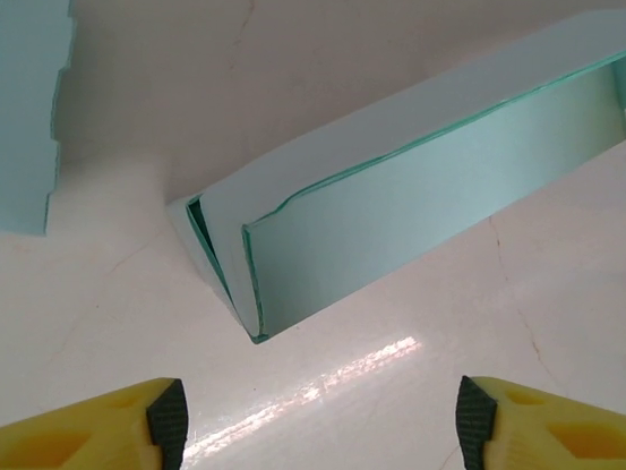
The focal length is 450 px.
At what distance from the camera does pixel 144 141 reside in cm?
19.6

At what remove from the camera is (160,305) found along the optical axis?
20.1 cm

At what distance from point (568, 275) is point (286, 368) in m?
0.195

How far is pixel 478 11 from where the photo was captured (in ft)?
0.834

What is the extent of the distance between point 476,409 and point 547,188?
0.235 metres

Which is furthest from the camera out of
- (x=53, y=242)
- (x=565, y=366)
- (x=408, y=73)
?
(x=565, y=366)

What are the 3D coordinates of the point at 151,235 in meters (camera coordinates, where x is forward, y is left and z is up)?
(0.199, 0.072, 0.000)

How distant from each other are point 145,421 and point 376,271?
0.072 m

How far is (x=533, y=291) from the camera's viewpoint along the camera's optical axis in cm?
27.7

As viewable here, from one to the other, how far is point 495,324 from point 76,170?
0.787 ft

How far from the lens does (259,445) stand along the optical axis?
221mm

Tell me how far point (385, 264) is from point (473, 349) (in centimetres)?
16.7

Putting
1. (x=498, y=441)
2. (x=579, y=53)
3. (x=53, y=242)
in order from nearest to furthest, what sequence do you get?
(x=498, y=441)
(x=579, y=53)
(x=53, y=242)

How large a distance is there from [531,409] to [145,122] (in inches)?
7.19

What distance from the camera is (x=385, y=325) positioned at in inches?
9.53

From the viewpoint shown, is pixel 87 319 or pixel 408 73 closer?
pixel 87 319

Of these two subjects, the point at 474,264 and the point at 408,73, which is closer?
the point at 408,73

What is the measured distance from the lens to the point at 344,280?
0.122 metres

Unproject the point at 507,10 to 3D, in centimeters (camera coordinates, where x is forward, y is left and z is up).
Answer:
(26.1, -11.6, 13.3)

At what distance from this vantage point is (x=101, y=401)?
7.9cm

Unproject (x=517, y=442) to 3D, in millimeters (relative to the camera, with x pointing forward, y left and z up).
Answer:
(67, -31, -32)

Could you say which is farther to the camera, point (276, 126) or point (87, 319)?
point (276, 126)

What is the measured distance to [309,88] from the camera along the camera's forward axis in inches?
8.71
